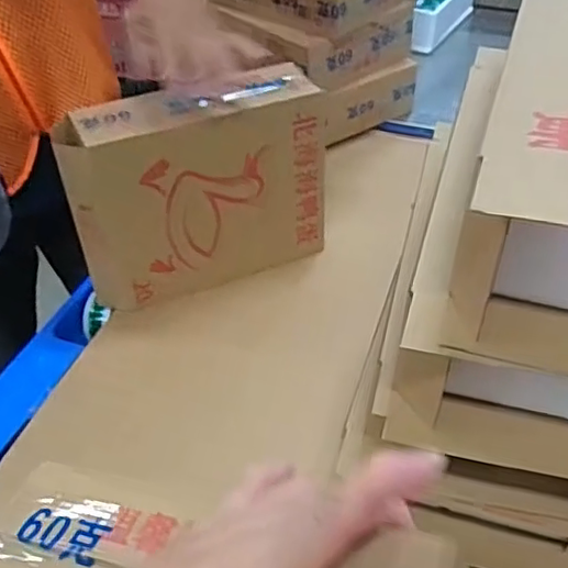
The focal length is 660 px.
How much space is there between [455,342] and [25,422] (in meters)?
0.57

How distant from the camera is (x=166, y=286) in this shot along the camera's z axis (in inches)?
35.10

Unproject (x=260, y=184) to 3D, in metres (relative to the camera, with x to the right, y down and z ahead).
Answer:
(-0.030, -0.128, 0.872)

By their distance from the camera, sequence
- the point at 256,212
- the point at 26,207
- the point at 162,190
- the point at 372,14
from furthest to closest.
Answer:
the point at 372,14 → the point at 26,207 → the point at 256,212 → the point at 162,190

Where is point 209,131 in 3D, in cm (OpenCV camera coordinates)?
(-8.7, -17.6, 79.3)

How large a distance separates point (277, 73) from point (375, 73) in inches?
14.11

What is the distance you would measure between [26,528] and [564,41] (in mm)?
409

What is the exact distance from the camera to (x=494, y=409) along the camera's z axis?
41.1 centimetres

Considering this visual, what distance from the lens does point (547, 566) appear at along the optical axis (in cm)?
54.3

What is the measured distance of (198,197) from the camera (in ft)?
2.74

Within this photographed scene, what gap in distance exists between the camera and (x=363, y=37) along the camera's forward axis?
1131mm

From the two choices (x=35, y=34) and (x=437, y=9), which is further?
(x=437, y=9)

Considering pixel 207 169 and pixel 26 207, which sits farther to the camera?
pixel 26 207

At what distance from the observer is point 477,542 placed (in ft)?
1.85

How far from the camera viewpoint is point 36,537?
1.043ft

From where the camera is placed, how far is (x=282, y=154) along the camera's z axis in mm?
867

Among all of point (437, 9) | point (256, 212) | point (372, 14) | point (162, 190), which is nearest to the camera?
point (162, 190)

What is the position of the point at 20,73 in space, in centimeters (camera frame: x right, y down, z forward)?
(-33.3, -26.4, 87.1)

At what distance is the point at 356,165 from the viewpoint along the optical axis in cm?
126.6

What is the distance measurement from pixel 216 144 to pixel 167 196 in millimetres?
85

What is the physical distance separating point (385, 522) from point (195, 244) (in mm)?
663

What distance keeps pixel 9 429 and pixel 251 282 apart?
38.0cm
